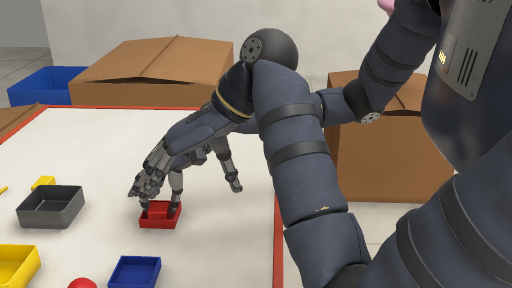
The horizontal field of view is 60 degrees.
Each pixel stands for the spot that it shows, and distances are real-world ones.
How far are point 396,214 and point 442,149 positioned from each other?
189.7 cm

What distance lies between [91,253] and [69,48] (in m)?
3.893

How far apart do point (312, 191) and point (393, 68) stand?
411 millimetres

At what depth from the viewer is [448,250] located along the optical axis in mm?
316

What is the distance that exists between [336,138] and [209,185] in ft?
4.560

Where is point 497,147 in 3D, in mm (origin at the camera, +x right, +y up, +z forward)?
(170, -2, 313)

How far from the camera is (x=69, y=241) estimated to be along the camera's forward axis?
0.866 m

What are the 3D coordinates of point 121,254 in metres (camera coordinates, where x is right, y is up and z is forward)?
(-0.252, -0.207, 0.831)

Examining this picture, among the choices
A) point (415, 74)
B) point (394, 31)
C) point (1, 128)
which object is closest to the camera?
point (394, 31)

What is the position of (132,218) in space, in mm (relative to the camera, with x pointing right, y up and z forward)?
(-259, -156, 934)

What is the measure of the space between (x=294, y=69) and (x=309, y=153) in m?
0.126

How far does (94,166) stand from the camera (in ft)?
3.727

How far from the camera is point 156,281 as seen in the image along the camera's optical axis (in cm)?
76.8

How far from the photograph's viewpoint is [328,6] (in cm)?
396.6

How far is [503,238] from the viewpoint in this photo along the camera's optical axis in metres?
0.291

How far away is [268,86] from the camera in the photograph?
501 millimetres

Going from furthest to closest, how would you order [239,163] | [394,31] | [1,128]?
1. [1,128]
2. [239,163]
3. [394,31]

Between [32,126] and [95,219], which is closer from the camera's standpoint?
[95,219]

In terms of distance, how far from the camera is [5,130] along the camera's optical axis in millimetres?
2175

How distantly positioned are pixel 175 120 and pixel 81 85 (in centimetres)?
91.4

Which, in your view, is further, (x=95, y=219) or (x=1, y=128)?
(x=1, y=128)

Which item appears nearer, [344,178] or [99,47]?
[344,178]

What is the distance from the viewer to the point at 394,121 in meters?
2.171
